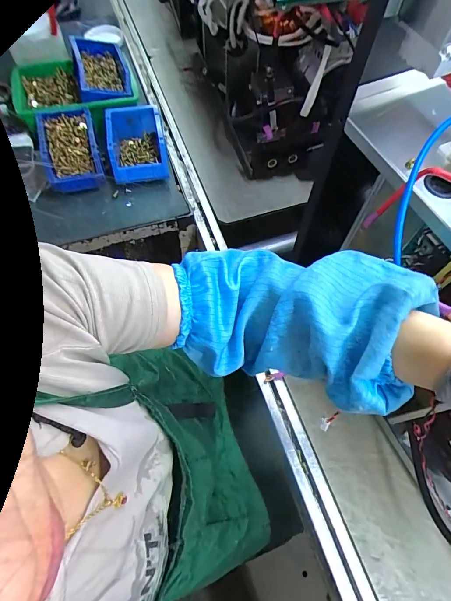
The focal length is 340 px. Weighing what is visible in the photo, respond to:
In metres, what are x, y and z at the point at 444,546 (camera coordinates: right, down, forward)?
(0.290, 0.326, 0.454)

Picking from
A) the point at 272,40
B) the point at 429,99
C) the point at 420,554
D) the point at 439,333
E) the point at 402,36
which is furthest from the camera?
the point at 272,40

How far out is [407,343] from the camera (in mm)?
223

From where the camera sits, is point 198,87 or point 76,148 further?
point 198,87

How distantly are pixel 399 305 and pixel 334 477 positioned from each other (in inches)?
14.51

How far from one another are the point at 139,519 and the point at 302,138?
0.714 metres

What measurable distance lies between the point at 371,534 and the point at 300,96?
2.312 ft

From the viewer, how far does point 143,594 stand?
0.249m

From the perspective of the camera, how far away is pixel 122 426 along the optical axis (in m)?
0.252

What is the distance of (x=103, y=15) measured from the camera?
0.953 m

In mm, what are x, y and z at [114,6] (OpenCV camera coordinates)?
(-314, -831, 969)

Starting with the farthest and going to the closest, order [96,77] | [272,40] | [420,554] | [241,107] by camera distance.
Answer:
[241,107], [96,77], [272,40], [420,554]

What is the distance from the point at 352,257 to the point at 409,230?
121mm

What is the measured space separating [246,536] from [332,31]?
0.813m

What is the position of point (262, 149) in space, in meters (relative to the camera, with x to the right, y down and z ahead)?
(0.074, -0.297, 0.674)

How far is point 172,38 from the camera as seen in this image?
3.096 feet

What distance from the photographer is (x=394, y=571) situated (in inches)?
17.40

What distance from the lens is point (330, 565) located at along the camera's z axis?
1.537 feet

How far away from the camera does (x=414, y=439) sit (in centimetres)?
47.1

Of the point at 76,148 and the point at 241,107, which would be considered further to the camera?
the point at 241,107

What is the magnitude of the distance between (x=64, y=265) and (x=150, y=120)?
582 mm

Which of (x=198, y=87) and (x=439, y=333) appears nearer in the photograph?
(x=439, y=333)

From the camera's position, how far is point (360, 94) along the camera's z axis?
0.342 meters
